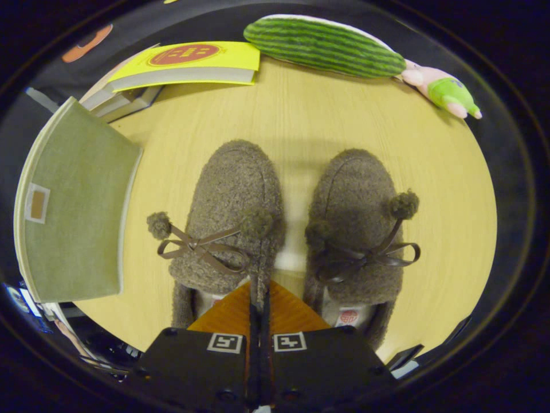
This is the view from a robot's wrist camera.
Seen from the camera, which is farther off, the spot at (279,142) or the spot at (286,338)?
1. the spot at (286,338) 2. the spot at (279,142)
2
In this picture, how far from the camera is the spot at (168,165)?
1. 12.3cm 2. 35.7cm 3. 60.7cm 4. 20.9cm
4
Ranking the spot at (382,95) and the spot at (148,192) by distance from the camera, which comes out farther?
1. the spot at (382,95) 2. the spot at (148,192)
1
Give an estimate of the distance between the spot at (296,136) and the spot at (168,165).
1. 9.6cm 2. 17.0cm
2
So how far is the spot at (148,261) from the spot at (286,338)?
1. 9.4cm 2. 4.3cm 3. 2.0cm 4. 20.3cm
4
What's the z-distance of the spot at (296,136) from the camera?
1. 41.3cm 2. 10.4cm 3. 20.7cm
3
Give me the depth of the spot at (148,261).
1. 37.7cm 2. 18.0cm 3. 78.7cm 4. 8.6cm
2
